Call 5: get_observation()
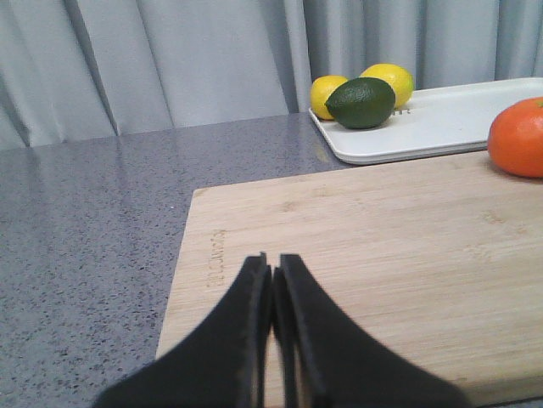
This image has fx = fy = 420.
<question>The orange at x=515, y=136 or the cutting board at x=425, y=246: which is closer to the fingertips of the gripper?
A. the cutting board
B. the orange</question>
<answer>A.</answer>
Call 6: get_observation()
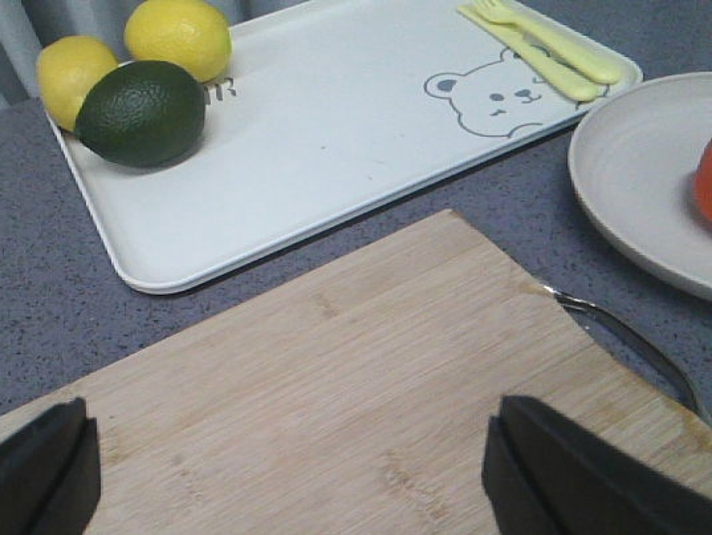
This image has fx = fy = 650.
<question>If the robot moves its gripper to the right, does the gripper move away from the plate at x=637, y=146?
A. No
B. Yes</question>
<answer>A.</answer>
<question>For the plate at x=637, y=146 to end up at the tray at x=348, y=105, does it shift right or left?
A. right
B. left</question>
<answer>B.</answer>
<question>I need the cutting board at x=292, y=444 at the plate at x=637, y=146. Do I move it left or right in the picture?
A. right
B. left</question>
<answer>A.</answer>
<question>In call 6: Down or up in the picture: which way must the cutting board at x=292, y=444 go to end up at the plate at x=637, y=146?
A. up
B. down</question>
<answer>A.</answer>
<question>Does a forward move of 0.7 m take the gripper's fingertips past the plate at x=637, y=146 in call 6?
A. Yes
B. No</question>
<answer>A.</answer>
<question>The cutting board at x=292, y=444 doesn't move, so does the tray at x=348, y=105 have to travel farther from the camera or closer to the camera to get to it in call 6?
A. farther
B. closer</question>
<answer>B.</answer>
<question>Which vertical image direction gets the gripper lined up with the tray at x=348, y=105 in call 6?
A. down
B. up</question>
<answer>B.</answer>
